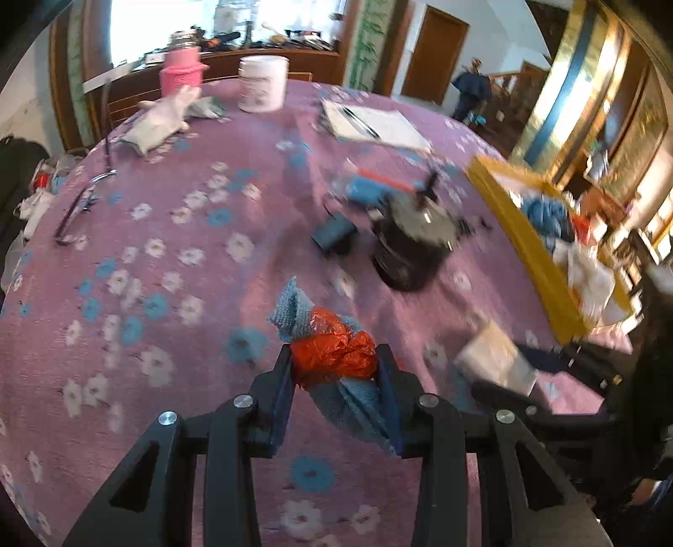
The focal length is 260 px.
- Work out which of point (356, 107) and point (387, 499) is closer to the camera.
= point (387, 499)
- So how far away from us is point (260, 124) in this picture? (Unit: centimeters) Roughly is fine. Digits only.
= 34
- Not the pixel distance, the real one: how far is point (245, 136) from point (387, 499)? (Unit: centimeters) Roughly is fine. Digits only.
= 42
